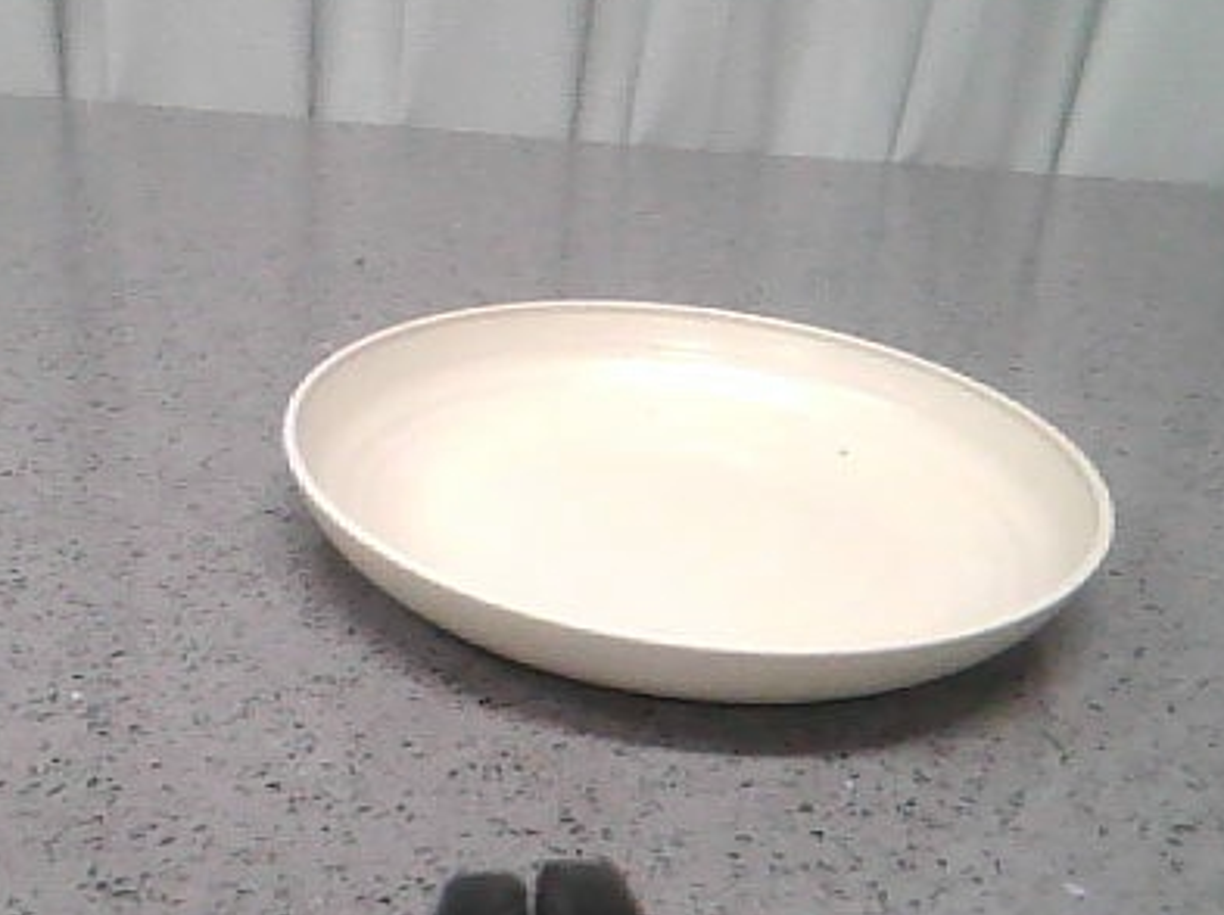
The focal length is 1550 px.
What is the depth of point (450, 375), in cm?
42.8
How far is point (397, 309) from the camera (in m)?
0.53
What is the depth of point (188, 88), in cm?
75.8
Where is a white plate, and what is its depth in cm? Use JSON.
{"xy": [646, 496], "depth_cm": 39.7}
